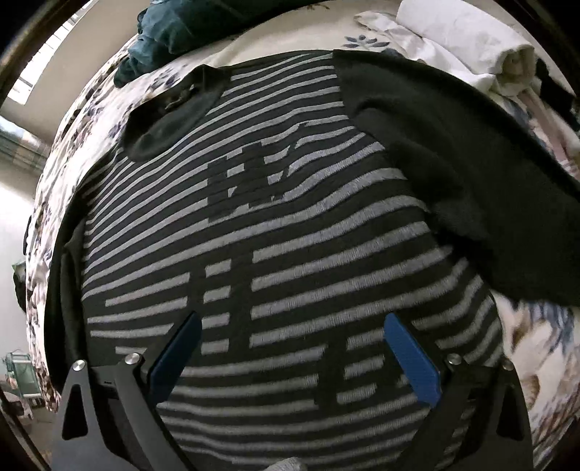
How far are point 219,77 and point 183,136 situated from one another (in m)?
0.099

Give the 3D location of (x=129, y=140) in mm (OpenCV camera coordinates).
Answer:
(-233, -153, 229)

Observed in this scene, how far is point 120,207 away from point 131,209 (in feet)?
0.096

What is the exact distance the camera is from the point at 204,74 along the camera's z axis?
0.212 metres

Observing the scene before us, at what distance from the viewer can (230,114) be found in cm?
19.9

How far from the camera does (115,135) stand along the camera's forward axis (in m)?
0.255

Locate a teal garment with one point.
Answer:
(163, 36)

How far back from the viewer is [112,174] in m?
0.234

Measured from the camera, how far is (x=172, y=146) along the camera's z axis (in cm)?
21.1

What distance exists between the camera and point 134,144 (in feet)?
0.746

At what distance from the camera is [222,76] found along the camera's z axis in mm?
217

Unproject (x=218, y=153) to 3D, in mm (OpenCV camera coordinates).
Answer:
(-68, -89, 188)

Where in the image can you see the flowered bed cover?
(536,344)

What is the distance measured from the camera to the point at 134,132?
0.229 meters
